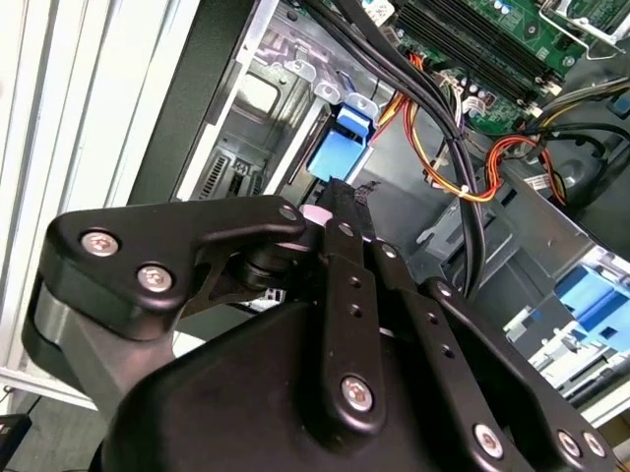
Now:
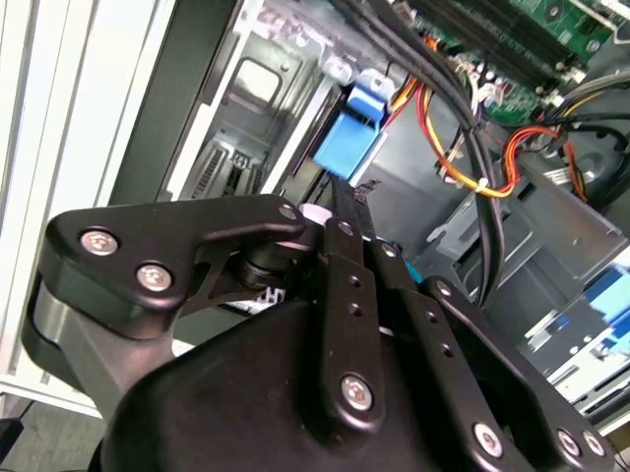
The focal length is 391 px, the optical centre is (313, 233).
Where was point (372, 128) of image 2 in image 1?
[359, 142]
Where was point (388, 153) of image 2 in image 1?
[379, 160]
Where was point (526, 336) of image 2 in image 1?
[504, 330]
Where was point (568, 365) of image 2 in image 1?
[543, 356]
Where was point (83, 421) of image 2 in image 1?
[86, 419]
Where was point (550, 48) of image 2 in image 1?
[529, 63]
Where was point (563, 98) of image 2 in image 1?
[542, 110]
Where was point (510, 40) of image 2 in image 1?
[492, 56]
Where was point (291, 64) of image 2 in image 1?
[289, 78]
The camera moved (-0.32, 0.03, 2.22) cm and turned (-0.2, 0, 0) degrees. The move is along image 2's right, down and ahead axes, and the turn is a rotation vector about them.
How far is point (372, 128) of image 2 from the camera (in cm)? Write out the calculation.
Match in image 1: (359, 142)
Lens distortion: small
With the camera's turn undone = (359, 142) rotated by (0.2, 0, 0) degrees = (359, 141)
Shift in x = 359 - 372 = -13 px
Pixels from centre = 359 - 313 = 46 px
Depth = (focal length * move right - pixels from centre * move ahead) / shift = (391 * (-0.32) - 46 * 2.22) / (-13) = (-125.12 - 102.12) / (-13) = -227.24 / (-13) = 17.5 cm
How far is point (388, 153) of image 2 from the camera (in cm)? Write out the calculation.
Match in image 1: (379, 160)
Lens distortion: small
With the camera's turn undone = (379, 160) rotated by (0.2, 0, 0) degrees = (379, 159)
Shift in x = 379 - 388 = -9 px, too small to triangulate
Depth by eye ≈ 35.3 cm
